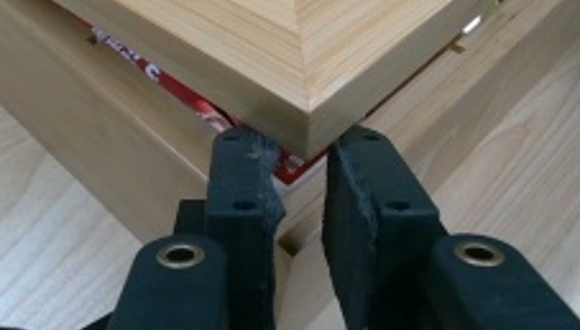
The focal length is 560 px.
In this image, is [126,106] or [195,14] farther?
[126,106]

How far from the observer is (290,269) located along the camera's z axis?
10.6 centimetres

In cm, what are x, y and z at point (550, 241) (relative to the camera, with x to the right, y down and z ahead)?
(9.6, 2.9, 21.0)

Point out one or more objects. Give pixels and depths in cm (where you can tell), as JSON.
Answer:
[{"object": "lid", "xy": [279, 19], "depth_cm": 9.9}, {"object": "red sachet", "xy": [185, 90]}, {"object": "box", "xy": [34, 108], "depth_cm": 18.9}]

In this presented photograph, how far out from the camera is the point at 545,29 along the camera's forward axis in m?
0.185

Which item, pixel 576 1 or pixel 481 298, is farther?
pixel 576 1

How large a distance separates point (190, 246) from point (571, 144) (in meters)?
0.213

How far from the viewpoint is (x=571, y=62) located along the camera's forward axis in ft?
0.895

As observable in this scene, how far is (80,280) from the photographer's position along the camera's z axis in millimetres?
181

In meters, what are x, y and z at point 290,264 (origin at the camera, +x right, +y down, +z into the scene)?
(0.000, 0.019, 0.104)

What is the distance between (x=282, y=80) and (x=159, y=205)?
0.074 m

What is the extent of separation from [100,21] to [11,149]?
4.61 inches

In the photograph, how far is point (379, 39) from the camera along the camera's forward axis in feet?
0.319

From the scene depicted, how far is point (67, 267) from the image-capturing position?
183 millimetres

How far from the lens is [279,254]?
0.105 meters

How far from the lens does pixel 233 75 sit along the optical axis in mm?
94

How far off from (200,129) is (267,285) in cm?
4.9

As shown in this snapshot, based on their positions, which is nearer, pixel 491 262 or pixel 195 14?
pixel 491 262
